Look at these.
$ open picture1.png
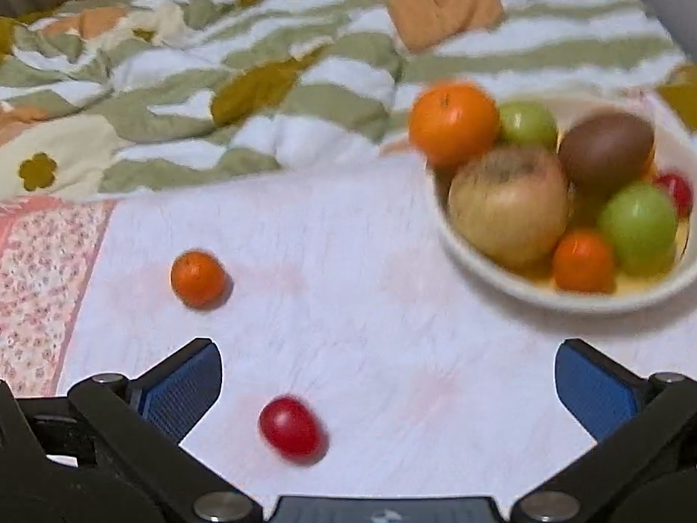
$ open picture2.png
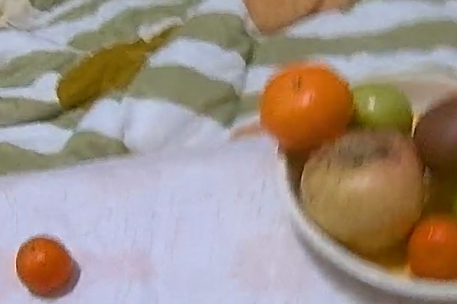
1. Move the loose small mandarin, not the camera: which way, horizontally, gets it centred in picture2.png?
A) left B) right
B
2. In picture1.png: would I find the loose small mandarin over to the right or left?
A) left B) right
A
